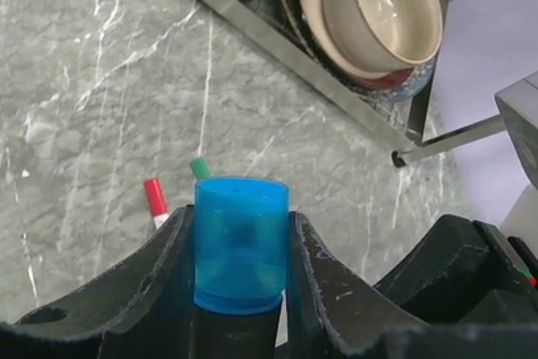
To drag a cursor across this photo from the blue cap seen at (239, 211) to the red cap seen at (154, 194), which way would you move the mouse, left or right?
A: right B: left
B
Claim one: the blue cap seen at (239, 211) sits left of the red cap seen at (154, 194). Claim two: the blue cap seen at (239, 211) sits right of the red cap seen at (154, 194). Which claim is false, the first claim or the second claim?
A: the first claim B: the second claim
A
